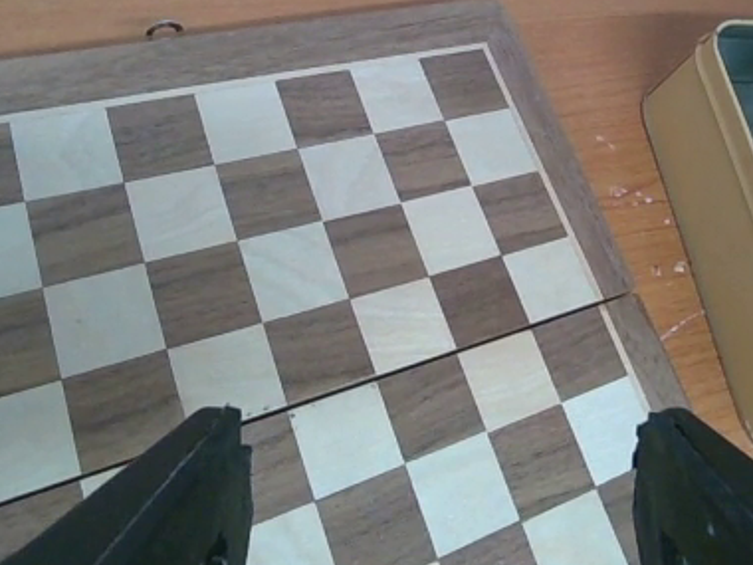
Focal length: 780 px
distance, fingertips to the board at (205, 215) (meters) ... 0.188
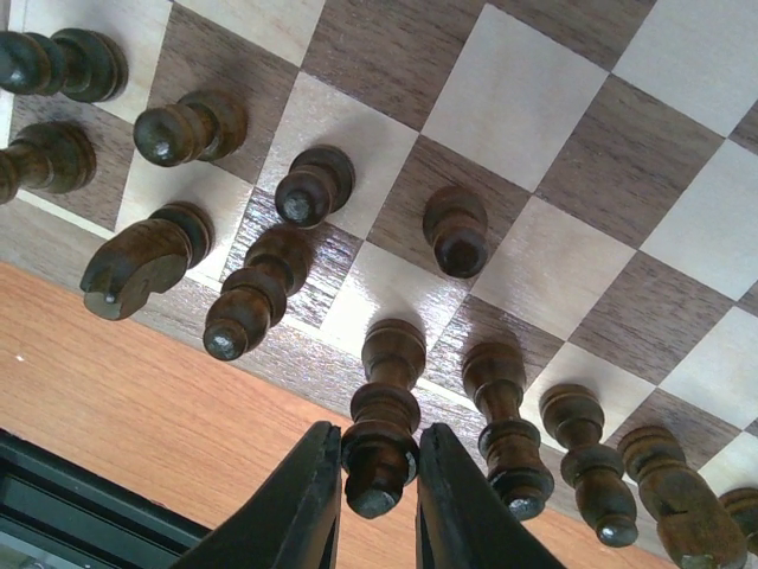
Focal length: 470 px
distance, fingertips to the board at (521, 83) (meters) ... 0.082
